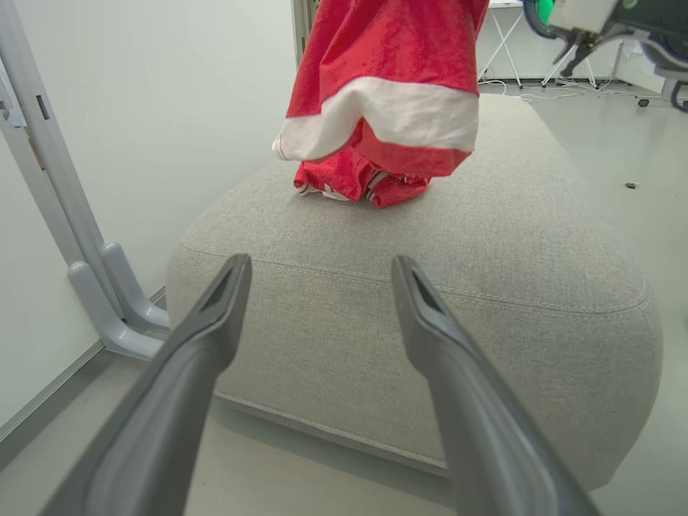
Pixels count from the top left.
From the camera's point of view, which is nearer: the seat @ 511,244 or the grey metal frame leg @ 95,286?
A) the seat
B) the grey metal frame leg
A
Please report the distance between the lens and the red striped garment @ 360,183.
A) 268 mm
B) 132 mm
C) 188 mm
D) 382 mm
D
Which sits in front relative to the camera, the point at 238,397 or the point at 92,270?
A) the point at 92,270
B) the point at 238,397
B
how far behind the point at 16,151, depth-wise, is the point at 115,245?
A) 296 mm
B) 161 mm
B
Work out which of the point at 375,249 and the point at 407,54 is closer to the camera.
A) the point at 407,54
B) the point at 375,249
A
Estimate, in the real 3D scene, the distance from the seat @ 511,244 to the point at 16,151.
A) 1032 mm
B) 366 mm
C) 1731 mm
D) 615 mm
D
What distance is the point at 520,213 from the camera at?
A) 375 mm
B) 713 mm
A
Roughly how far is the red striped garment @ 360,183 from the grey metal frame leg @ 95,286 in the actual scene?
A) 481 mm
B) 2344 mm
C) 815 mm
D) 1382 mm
A
